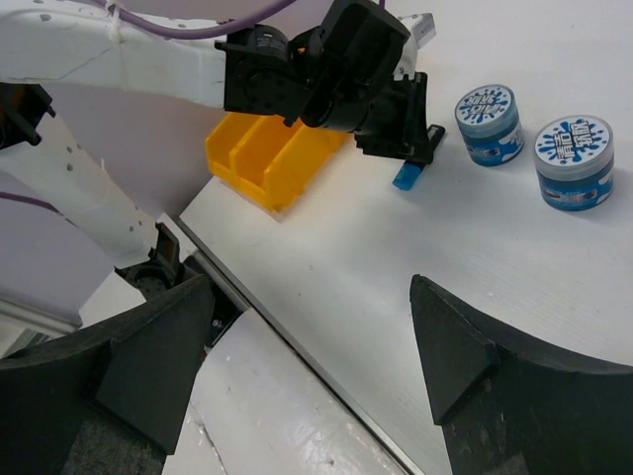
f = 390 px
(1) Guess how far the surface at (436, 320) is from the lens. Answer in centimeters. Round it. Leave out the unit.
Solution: 11
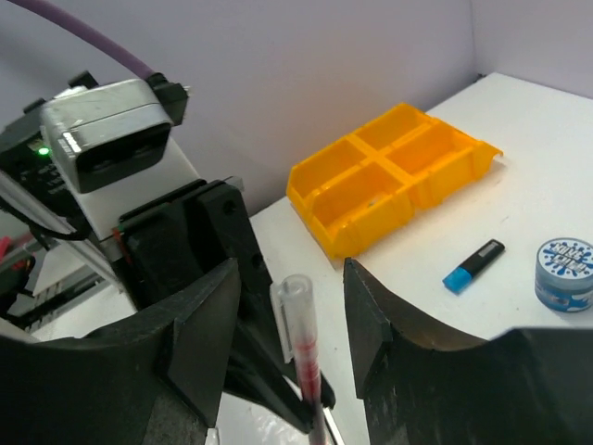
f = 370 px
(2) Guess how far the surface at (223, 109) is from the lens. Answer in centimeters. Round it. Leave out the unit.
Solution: 74
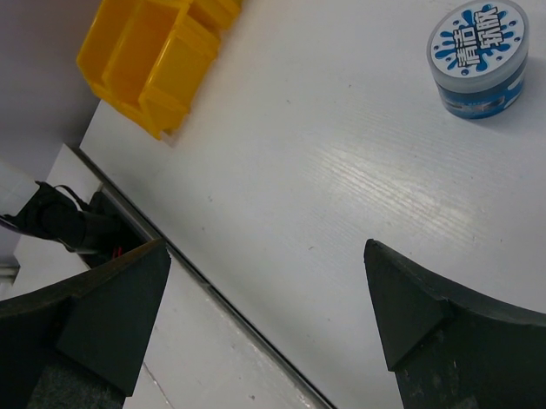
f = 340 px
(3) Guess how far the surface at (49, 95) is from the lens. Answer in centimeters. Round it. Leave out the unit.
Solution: 65
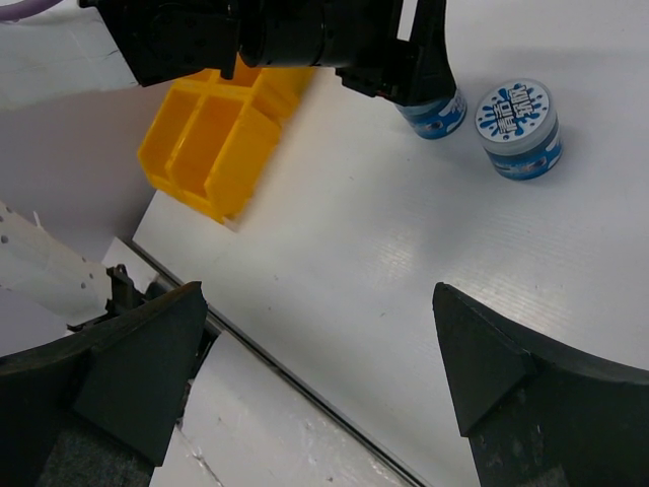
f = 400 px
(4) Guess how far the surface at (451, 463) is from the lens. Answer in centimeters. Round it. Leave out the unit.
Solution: 34
